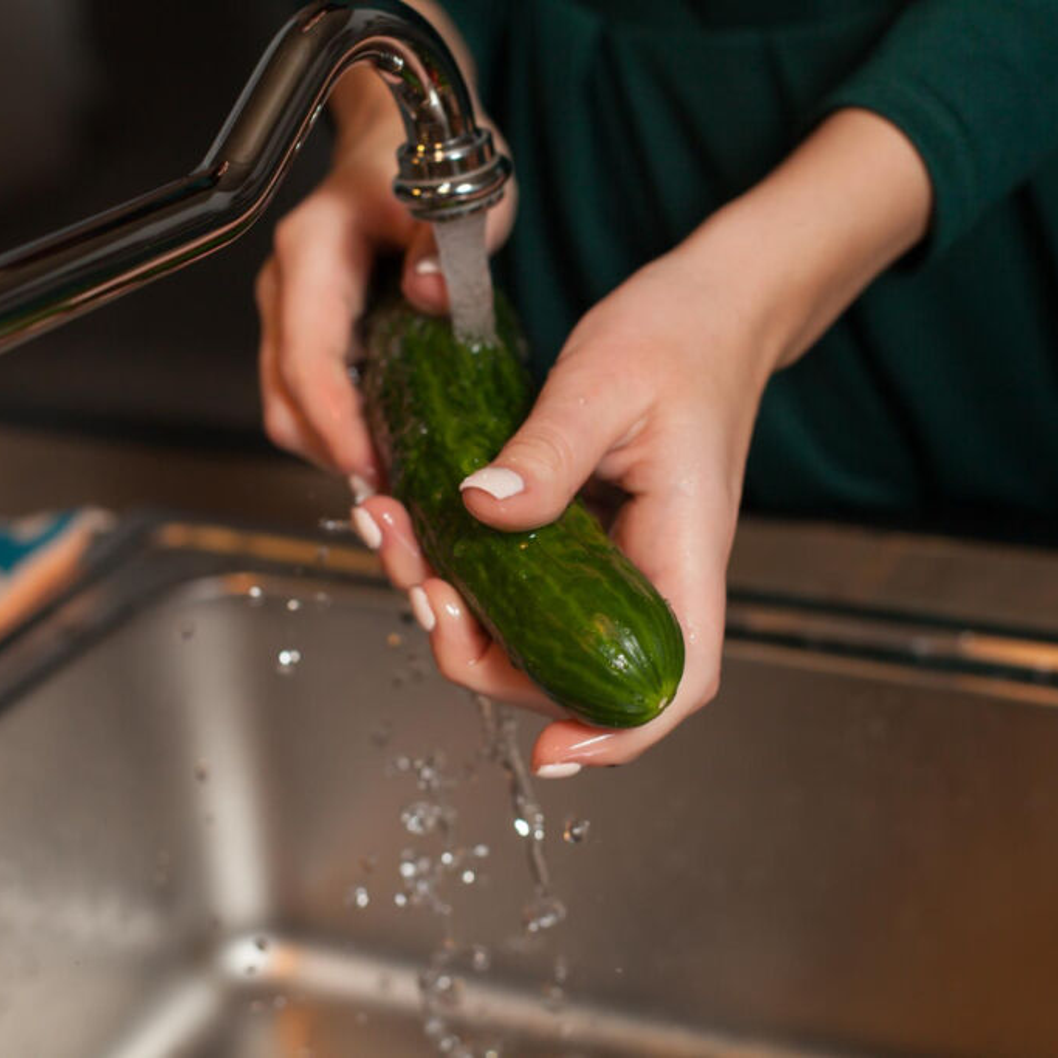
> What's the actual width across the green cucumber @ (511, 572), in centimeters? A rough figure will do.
roughly 4 cm
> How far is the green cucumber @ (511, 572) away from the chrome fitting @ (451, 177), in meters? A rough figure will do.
That's roughly 0.11 m.
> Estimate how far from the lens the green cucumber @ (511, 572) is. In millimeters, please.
Roughly 656 mm.
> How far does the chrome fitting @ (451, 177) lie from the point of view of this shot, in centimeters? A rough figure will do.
Estimated at 66 cm.
